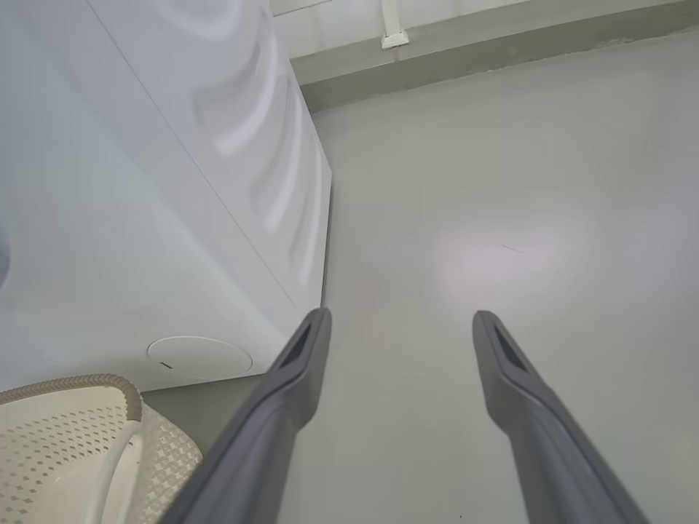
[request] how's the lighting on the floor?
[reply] it's lit by soft light that leaves a pale, hazy reflection on the shiny surface.
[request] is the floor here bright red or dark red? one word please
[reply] grey
[request] Depth check: which is nearer the camera, the basket at (34,452) or pixel (695,280)?
[reply] pixel (695,280)
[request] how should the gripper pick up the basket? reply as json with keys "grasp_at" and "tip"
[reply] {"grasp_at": "rim or handle", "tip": "close gently and lift slowly so the thin plastic doesn't bend"}
[request] Distance from the wall skirting at (507,44) to the round white cover at (199,357)? Report lengths in cm.
[reply] about 81.2 cm
[request] I want to know how far the wall skirting at (507,44) is from the camera. Report lengths in cm.
[reply] about 70.8 cm
[request] distance from camera to pixel (632,450)? Report lengths in cm.
[reply] about 27.3 cm
